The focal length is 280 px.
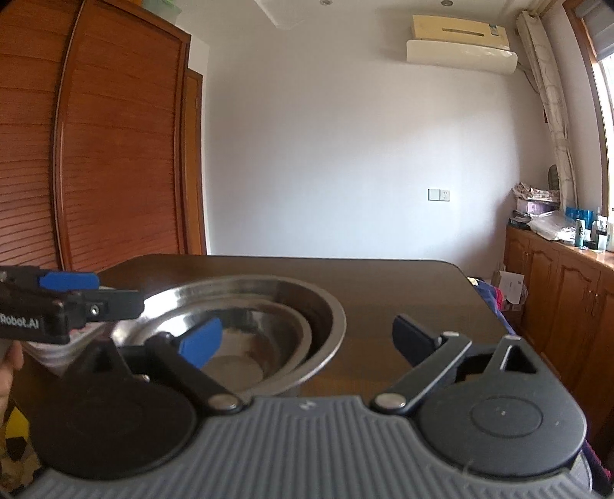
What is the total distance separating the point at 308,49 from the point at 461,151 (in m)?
1.387

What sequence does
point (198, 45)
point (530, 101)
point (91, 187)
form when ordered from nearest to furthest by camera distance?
point (91, 187), point (530, 101), point (198, 45)

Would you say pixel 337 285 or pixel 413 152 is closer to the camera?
pixel 337 285

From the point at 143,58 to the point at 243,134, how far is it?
4.091ft

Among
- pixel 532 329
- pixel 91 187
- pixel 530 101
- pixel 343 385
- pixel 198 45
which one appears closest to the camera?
pixel 343 385

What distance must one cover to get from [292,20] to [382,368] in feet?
8.380

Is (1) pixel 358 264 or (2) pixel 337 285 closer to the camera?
(2) pixel 337 285

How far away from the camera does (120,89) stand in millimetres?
789

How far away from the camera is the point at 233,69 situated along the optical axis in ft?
6.480

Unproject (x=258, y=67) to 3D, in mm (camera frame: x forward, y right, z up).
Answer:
(1922, -445, 1519)

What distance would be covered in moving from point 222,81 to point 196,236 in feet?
4.432

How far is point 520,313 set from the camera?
1.371 meters

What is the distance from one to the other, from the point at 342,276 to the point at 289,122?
1878mm

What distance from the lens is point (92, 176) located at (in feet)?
2.476

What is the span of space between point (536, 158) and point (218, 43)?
9.220ft

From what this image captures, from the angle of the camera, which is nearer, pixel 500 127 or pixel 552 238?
pixel 552 238

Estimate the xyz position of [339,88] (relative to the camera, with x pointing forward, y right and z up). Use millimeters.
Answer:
(1814, 195, 1208)

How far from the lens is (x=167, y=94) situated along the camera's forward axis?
1067mm

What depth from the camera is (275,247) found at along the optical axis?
2219mm

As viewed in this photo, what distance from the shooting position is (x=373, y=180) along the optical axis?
1.908 meters

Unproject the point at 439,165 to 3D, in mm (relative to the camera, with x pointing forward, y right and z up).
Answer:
(1757, 874, 611)

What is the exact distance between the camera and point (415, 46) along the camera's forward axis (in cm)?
142.2

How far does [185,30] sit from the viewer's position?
65.11 inches
